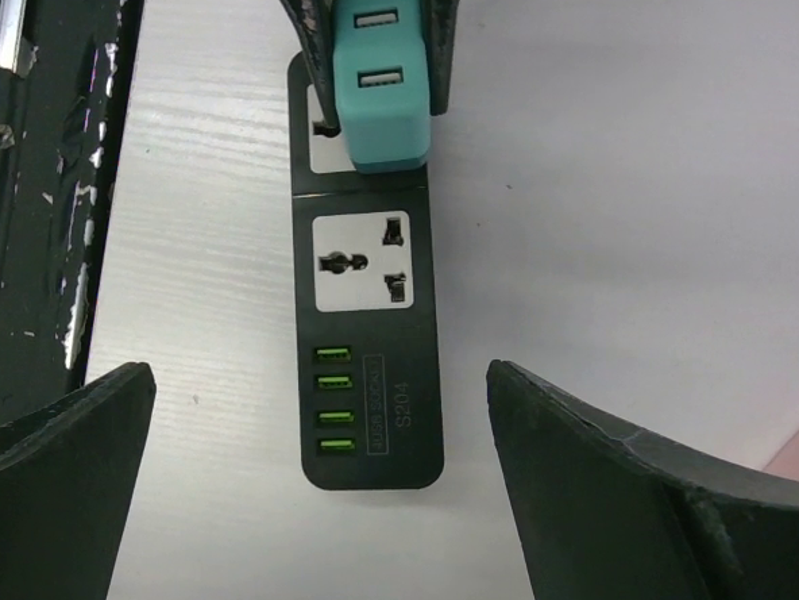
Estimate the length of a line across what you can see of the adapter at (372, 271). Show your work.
True span ≈ 4.7 cm
Endpoints: (295, 275), (432, 269)
Apparent span = √((432 - 295)² + (275 - 269)²) = 137 px
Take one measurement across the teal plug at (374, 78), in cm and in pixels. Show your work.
True span ≈ 2.5 cm
Endpoints: (335, 82), (426, 73)
Apparent span = √((426 - 335)² + (82 - 73)²) = 91 px
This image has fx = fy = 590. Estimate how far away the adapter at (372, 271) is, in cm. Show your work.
Distance = focal length · true span / apparent span = 590 · 4.7 / 137 = 20.2 cm
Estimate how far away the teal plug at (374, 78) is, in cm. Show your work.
Distance = focal length · true span / apparent span = 590 · 2.5 / 91 = 16.2 cm
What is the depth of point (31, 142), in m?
0.266
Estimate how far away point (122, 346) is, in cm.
26.0
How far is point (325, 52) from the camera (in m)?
0.162
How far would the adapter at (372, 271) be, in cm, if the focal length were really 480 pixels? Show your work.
Distance = focal length · true span / apparent span = 480 · 4.7 / 137 = 16.5 cm
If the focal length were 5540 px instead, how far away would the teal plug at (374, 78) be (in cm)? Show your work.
Distance = focal length · true span / apparent span = 5540 · 2.5 / 91 = 152.2 cm
